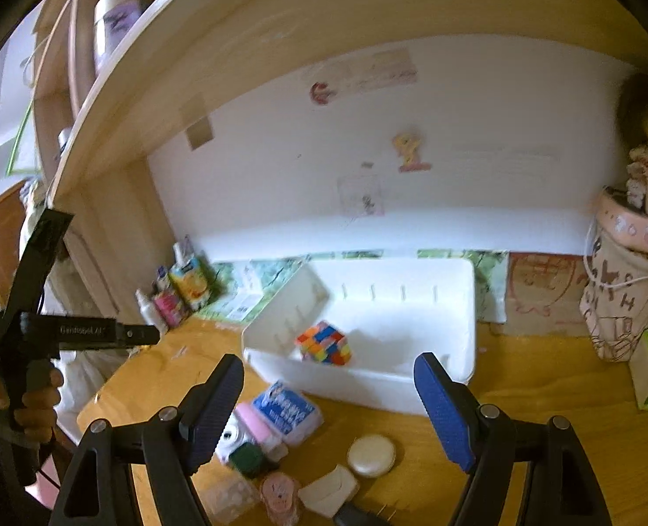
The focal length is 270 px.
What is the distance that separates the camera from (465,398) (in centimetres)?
7.4

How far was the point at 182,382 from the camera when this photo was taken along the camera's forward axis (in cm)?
43.1

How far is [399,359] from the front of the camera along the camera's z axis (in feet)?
1.20

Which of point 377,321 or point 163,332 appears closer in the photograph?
point 377,321

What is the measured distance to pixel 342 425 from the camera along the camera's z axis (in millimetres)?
294

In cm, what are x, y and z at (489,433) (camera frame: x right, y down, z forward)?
(4.8, 4.8, 5.6)

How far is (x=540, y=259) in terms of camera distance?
1.093ft

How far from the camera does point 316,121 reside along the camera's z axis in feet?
1.29

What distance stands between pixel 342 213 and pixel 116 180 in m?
0.58

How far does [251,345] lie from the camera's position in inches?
15.24

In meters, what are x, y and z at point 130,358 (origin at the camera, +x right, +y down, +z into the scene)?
(-0.507, 0.236, 0.540)

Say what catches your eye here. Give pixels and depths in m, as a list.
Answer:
- white bin [370, 387]: 0.274 m
- multicoloured puzzle cube [326, 344]: 0.359 m
- blue packet [289, 409]: 0.298 m
- white case [330, 488]: 0.201 m
- green box [247, 457]: 0.236 m
- round white compact [372, 455]: 0.233 m

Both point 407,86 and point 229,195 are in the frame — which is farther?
point 229,195

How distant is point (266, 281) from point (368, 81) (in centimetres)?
47.0

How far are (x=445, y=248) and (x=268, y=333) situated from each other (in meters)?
0.32

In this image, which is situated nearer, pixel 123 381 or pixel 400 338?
pixel 400 338

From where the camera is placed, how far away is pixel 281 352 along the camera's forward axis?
44.0 cm

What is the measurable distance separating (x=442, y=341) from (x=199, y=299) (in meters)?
0.59
